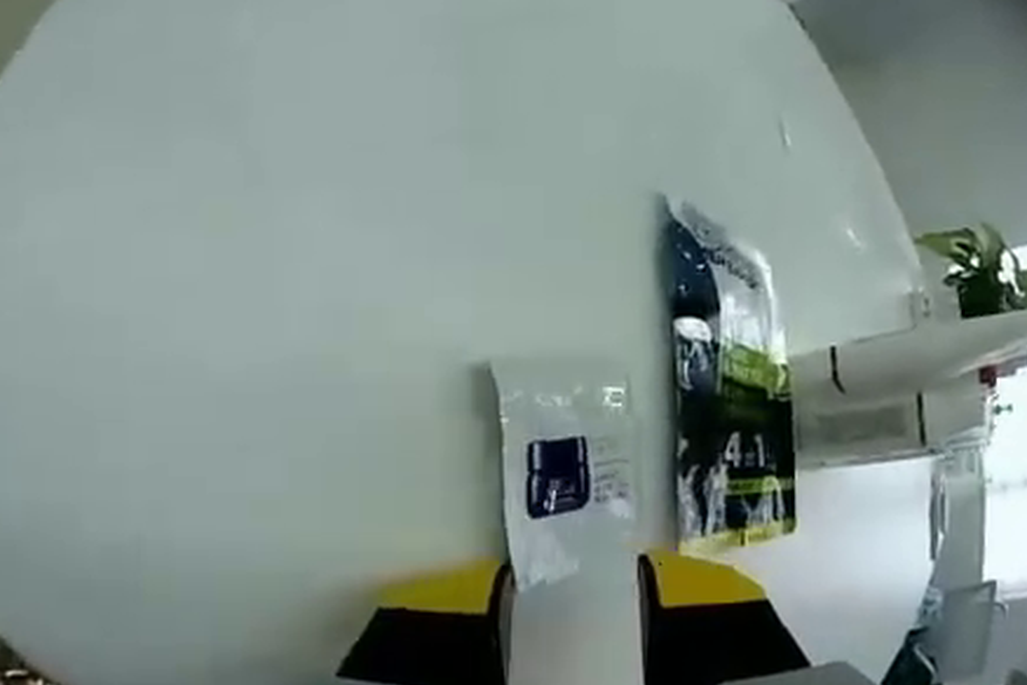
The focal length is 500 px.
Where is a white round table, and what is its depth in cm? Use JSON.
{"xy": [313, 209], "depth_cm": 10.7}
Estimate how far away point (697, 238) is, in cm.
22.6
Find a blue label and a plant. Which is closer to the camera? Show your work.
Blue label: pixel (559, 468), depth ≈ 14.6 cm
Plant: pixel (981, 268), depth ≈ 83.8 cm
Depths: 14.6 < 83.8
Answer: blue label
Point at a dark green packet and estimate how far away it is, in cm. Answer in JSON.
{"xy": [730, 385], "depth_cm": 21.7}
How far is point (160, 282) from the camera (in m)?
0.078
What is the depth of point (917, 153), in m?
2.101
